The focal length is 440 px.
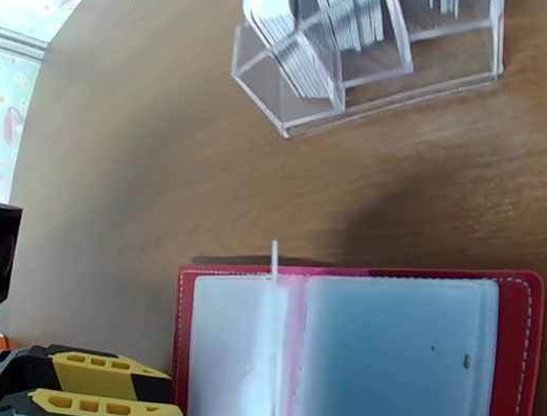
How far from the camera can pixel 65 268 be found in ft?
1.109

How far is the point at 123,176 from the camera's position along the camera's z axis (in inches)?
11.39

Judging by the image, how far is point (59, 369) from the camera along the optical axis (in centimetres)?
17.3

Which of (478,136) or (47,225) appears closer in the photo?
(478,136)

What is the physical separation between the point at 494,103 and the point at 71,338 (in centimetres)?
32.4

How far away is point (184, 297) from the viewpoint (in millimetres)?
213

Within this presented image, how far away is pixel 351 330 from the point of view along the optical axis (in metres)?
0.141

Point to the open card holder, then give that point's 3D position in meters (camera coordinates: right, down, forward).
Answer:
(517,362), at (0.067, 0.041, 0.102)

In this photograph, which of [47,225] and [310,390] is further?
[47,225]

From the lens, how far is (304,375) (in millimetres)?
150

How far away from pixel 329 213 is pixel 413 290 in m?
0.047

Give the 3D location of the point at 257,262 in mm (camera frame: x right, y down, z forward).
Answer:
(-7, 23, 185)

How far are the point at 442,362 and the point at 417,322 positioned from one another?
15 mm

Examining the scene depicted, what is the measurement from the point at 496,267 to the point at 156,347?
176 mm

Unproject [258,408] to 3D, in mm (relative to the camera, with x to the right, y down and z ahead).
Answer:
(-7, 79, 163)

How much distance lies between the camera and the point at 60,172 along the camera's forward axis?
15.57 inches

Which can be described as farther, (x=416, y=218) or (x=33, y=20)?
(x=33, y=20)

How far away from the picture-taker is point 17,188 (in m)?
0.539
